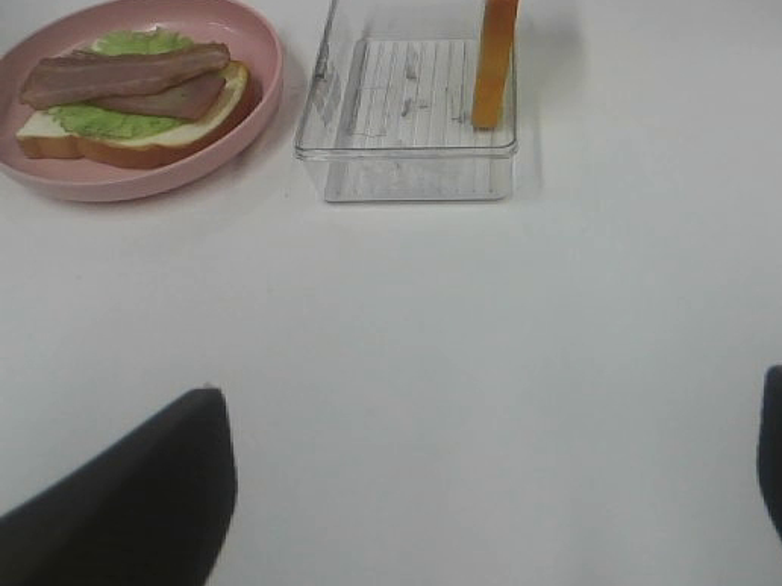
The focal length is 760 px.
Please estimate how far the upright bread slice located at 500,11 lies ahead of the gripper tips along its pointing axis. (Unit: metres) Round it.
0.36 metres
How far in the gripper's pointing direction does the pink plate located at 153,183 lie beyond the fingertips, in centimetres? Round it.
35 centimetres
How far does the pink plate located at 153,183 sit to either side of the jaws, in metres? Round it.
0.20 metres to the left
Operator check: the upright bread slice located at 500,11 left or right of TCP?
right
